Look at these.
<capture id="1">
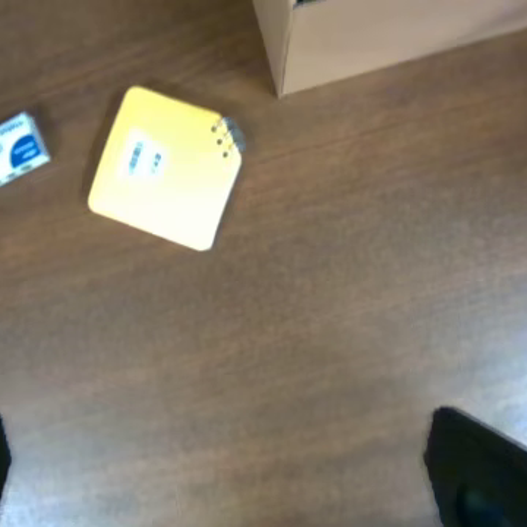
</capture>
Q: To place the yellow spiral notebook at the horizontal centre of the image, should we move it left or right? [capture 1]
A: Right.
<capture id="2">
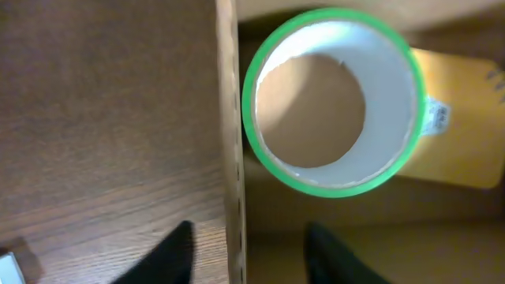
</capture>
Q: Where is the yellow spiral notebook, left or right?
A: Right.
